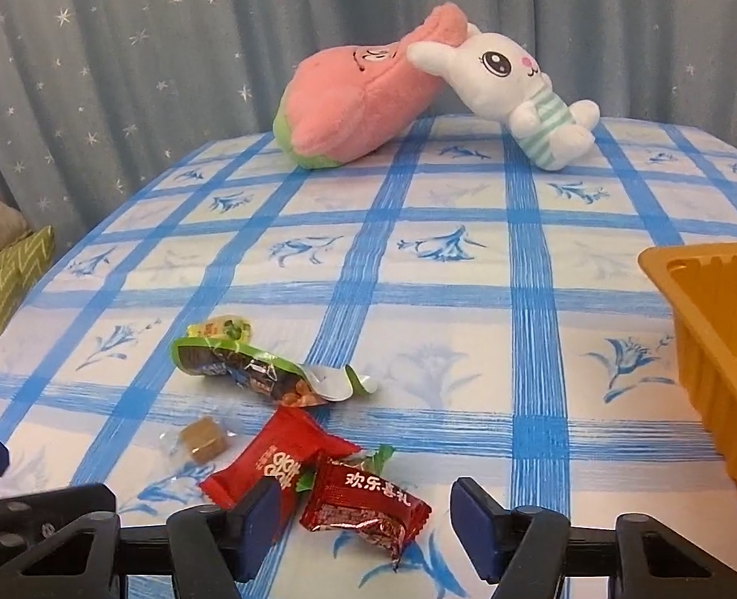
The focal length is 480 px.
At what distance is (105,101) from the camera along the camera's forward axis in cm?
77.3

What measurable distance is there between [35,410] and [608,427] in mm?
368

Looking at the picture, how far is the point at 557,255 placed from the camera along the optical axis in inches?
13.17

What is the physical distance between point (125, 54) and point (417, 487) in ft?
2.852

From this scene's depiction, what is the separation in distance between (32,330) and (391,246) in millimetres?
334

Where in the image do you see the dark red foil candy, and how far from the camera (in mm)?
[362,503], 182 mm

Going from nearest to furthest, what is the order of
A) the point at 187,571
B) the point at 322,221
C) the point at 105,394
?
the point at 187,571 < the point at 105,394 < the point at 322,221

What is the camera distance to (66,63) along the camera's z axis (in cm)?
70.7

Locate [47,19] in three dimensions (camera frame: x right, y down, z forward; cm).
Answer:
(-57.9, -54.9, 64.9)

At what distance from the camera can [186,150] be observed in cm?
83.3

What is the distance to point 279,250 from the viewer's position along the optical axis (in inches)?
15.24

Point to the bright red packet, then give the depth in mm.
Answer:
(277, 452), 201 mm

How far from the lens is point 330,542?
7.46 inches

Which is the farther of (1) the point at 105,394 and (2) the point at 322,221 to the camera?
(2) the point at 322,221

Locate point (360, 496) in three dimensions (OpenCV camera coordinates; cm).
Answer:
(-0.3, 7.8, 18.3)

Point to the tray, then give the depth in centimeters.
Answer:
[711, 337], 16.5 centimeters

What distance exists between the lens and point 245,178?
56.2 cm

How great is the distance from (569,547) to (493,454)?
14.0 cm

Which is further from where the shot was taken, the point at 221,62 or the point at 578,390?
the point at 221,62

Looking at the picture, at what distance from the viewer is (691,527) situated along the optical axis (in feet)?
0.528
